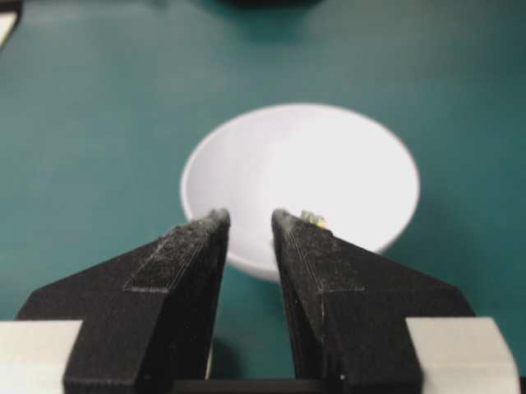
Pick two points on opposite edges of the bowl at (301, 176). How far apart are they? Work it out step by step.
Actual span ≈ 15.0 cm
Edges: (187, 217), (411, 156)
Span in the image = √((411 − 187)² + (217 − 156)²) = 232 px
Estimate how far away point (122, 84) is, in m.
0.547
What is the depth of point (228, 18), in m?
0.625
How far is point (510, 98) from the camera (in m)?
0.493
